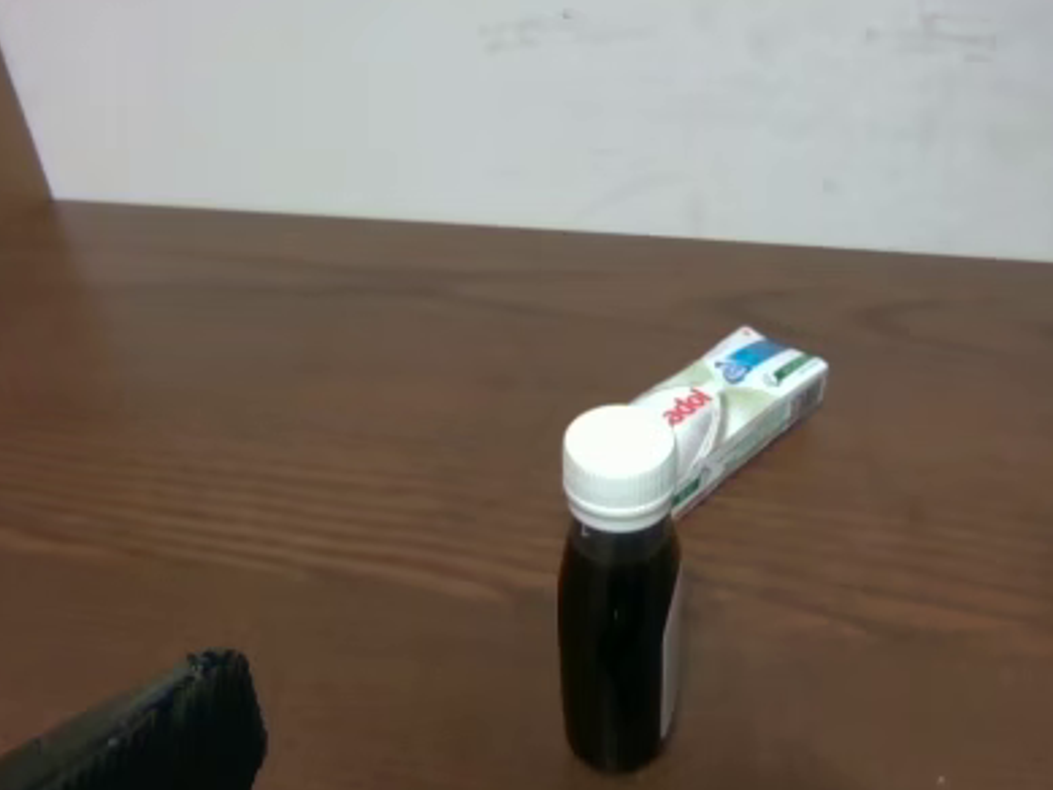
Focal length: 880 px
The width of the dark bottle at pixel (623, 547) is 3.3 cm.
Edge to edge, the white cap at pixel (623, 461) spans 2.9 cm.
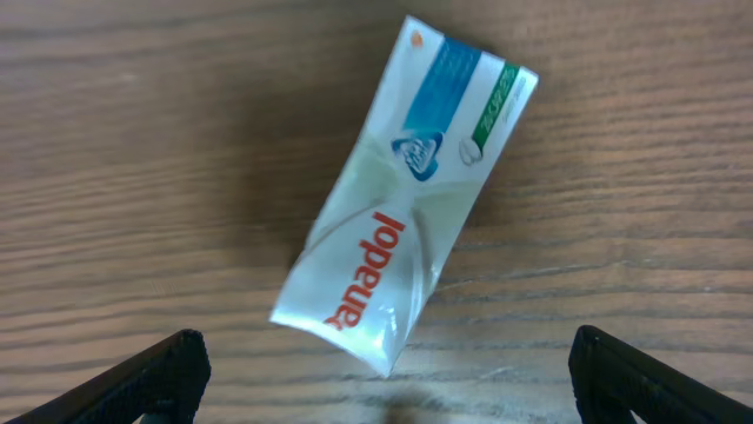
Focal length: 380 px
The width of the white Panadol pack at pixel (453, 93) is 4.7 cm.
